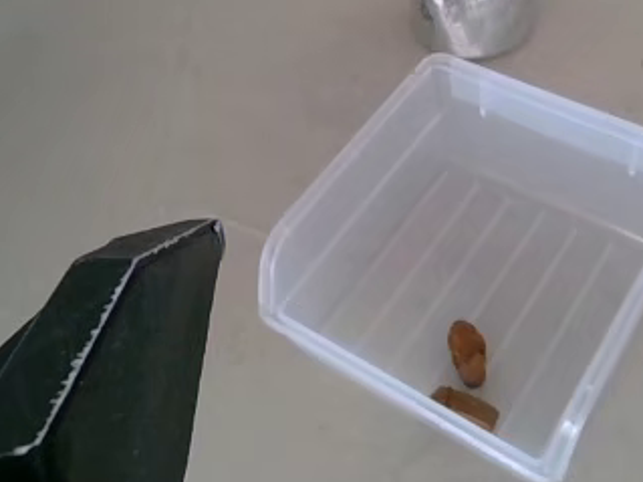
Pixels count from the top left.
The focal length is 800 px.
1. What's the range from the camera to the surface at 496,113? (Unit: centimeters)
27.4 centimetres.
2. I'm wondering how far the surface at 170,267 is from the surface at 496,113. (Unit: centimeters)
20.9 centimetres.
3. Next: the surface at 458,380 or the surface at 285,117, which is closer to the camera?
The surface at 458,380.
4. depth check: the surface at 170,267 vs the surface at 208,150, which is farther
The surface at 208,150.
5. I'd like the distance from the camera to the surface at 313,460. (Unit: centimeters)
24.4 centimetres.
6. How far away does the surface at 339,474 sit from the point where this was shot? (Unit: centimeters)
24.0 centimetres.
